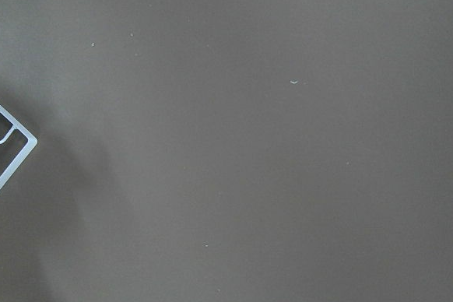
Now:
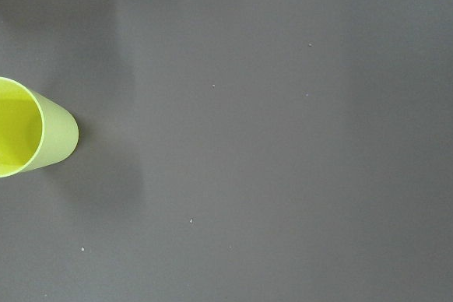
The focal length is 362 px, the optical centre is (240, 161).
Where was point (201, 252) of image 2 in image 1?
out of view
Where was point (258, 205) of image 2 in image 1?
out of view
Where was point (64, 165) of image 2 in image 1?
out of view
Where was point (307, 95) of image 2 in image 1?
[219, 289]
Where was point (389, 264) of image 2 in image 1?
out of view
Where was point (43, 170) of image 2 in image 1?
out of view
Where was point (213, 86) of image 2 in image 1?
out of view
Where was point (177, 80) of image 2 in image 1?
out of view
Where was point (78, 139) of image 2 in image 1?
out of view
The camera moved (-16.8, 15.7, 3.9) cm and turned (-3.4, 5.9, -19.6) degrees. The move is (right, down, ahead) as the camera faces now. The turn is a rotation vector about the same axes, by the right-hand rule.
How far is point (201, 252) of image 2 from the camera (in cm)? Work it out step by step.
Match in image 1: out of view, so can't triangulate
Depth ≈ 35.0 cm
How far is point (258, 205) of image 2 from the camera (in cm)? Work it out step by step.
Match in image 1: out of view, so can't triangulate
Depth ≈ 35.0 cm
